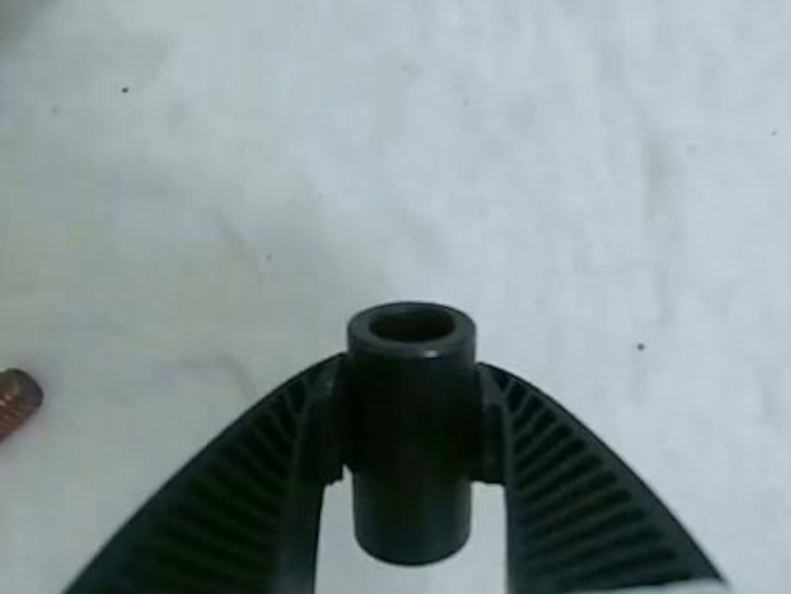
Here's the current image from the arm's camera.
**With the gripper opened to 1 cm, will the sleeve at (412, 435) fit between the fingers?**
Nope

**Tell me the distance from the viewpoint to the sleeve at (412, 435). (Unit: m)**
0.116 m

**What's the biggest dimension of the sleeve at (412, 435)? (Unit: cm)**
4.1 cm

